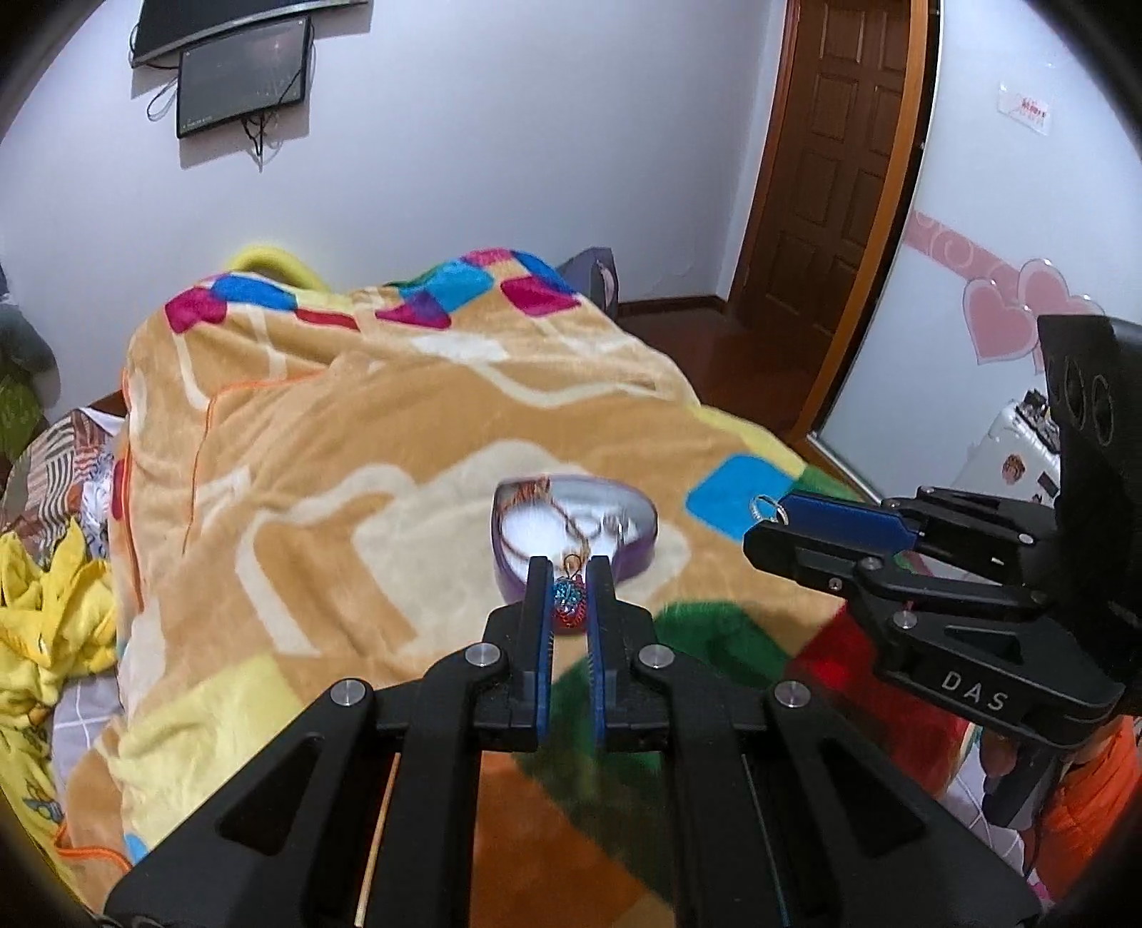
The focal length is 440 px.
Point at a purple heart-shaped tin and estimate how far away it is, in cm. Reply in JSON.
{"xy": [629, 563], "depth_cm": 24.8}
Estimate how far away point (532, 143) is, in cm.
121.1
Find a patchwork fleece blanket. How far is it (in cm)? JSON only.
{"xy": [321, 465], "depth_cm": 28.5}
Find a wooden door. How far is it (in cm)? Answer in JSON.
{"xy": [835, 165], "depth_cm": 127.2}
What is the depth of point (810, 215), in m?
1.492
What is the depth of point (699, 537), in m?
0.284
